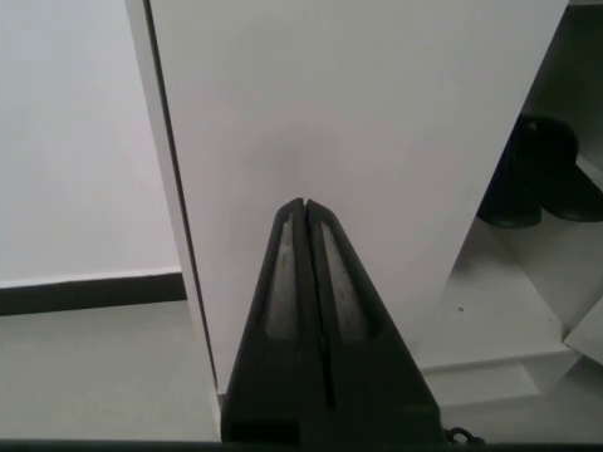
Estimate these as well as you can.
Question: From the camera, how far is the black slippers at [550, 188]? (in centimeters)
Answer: approx. 47.3 centimeters

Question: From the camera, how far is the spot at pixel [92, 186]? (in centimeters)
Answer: approx. 59.6 centimeters

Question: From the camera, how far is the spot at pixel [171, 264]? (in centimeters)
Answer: approx. 71.9 centimeters

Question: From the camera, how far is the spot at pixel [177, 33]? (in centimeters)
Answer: approx. 22.5 centimeters

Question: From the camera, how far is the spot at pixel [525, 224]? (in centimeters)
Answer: approx. 43.1 centimeters

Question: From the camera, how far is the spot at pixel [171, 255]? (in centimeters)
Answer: approx. 70.5 centimeters

